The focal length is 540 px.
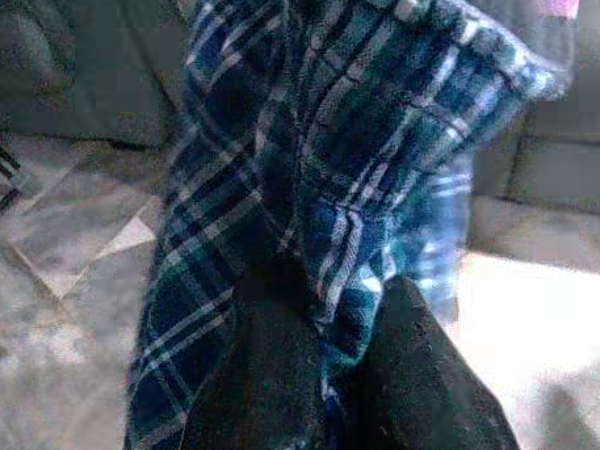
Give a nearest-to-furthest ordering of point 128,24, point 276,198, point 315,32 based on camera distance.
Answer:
point 315,32, point 276,198, point 128,24

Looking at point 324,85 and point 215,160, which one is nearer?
point 324,85

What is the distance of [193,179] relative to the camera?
0.406ft

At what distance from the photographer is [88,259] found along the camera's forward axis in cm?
108.0

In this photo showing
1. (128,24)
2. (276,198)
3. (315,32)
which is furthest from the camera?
(128,24)

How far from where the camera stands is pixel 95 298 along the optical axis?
101.1cm

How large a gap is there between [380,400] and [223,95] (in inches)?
3.19

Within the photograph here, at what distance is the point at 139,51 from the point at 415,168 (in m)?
1.046

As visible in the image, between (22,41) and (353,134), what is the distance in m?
1.154

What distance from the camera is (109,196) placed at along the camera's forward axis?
1.188 meters

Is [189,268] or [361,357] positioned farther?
[189,268]

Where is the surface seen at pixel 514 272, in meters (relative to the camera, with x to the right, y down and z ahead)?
(0.372, 0.083, 0.931)

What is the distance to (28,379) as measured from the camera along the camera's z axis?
0.916 meters

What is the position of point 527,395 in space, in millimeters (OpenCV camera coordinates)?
(345, 259, 800)

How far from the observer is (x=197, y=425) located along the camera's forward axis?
0.192 feet

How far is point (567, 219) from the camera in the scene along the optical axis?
0.987 metres

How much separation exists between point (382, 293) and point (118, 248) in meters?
1.085

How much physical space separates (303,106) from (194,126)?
6.5cm

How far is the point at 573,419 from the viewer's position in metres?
0.770

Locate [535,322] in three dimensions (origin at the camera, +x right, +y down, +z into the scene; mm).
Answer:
(384, 159, 869)

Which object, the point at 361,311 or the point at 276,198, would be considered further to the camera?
the point at 276,198

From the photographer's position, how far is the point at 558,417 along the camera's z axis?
77.4 centimetres

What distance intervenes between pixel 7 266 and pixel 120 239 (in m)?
0.253
